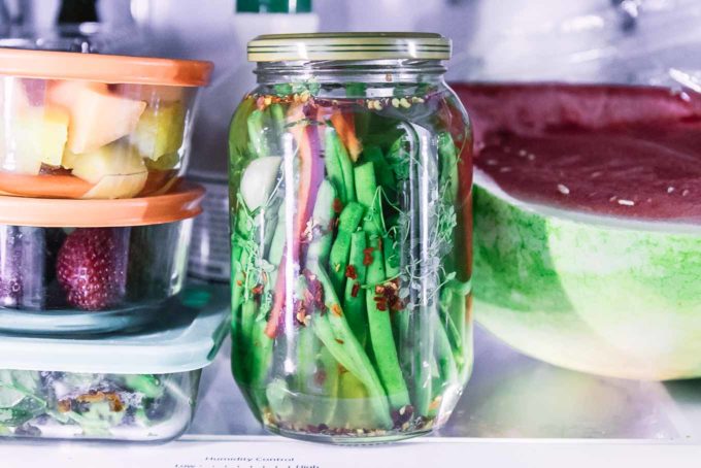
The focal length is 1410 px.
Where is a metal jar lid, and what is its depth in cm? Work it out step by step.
Position in the image: (348, 46)
Edge pixels: (247, 51), (449, 46)
Size in pixels = √((449 − 247)² + (51 − 46)²) = 202 px
Physical size ≈ 8.3 cm
Distance from the camera = focal length × physical size / size in pixels = 1410 × 8.3 / 202 = 57.9 cm
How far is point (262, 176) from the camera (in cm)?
60.2
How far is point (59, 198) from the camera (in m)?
0.608
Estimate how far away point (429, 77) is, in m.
0.609
